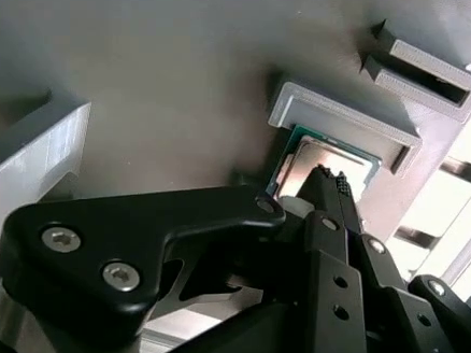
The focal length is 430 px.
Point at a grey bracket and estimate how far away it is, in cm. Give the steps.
Location: (299, 106)
Endpoints: (275, 100), (412, 159)
Size in the image = √((412 - 275)² + (159 - 100)²) = 149 px
True size ≈ 5.7 cm
Depth = focal length × true size / size in the image = 430 × 5.7 / 149 = 16.4 cm
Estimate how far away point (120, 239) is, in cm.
8.0
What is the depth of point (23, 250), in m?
0.069
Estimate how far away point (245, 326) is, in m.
0.080
